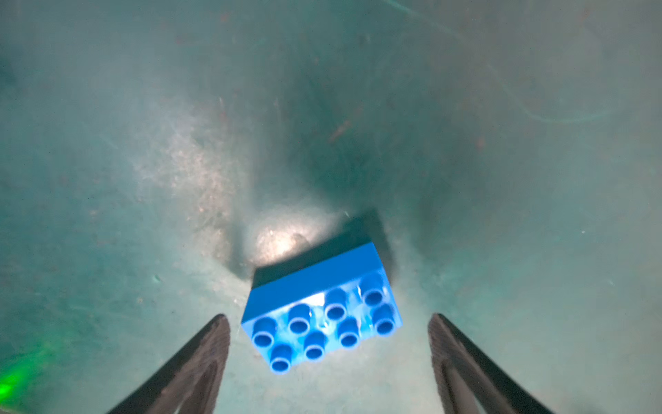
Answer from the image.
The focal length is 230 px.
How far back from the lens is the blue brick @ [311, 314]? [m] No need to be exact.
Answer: 0.09
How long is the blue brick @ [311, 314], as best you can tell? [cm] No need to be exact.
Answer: 6
